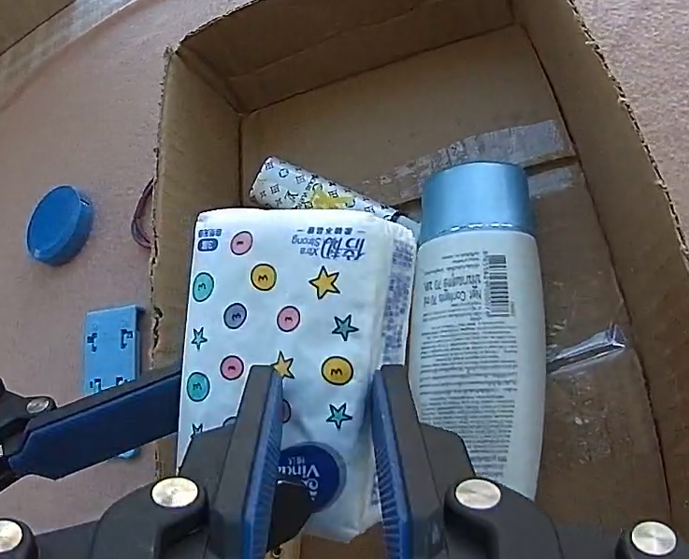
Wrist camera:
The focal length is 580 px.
**Does the pack at 285,297 sit beyond the 0.18 m mark from the camera?**
no

**The blue cap at 60,225 vs the spot at 566,302, which is nearer the lens? Reply in plain English.**
The spot at 566,302 is nearer.

**For my depth test, please say which of the box at 650,194 and the spot at 105,480 is the farther object. Reply in plain English.**
The spot at 105,480 is further away.

**For the spot at 193,8 and the spot at 160,505, which is farther from the camera? Reply in plain English.**
The spot at 193,8, it's more distant.

**Tell me the distance between the camera and the spot at 80,412. Roughly is fine. Reply in plain English.**
0.14 m, roughly.

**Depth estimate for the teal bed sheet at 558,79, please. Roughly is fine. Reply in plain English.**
The camera can't see the teal bed sheet from here.

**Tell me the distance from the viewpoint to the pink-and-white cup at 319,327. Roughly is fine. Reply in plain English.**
This image doesn't seem to have a pink-and-white cup in it.

